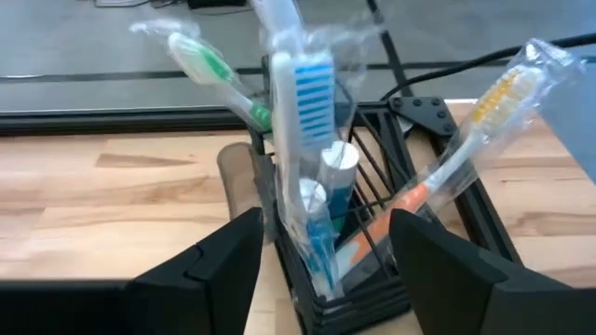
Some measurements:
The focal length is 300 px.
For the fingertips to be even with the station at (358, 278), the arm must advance 38 millimetres.
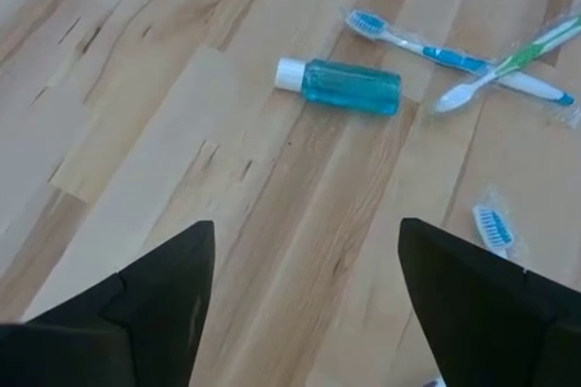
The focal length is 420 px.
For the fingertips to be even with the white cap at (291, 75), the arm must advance 209 millimetres.
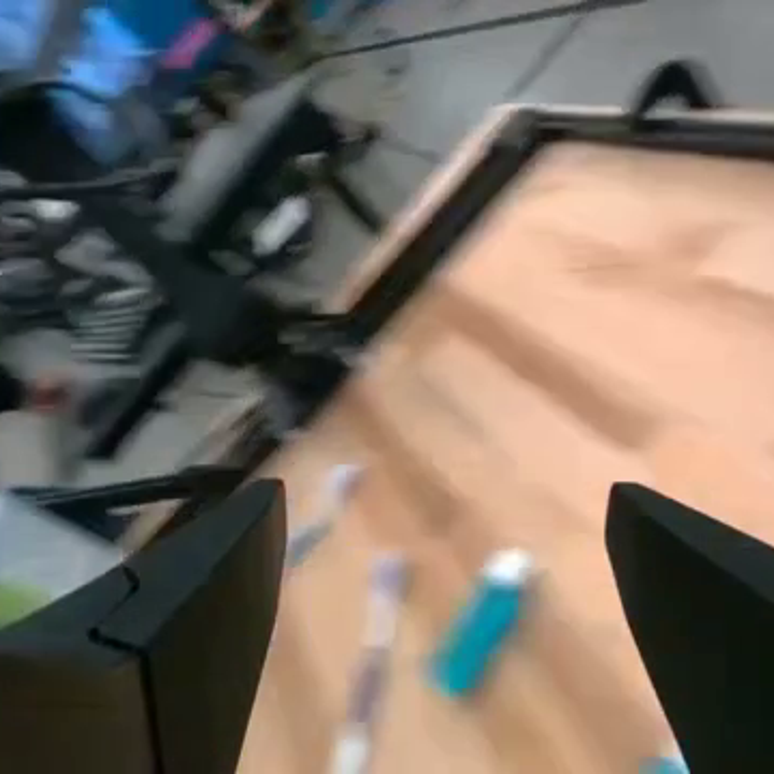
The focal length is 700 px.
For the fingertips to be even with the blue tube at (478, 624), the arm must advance 246 millimetres.
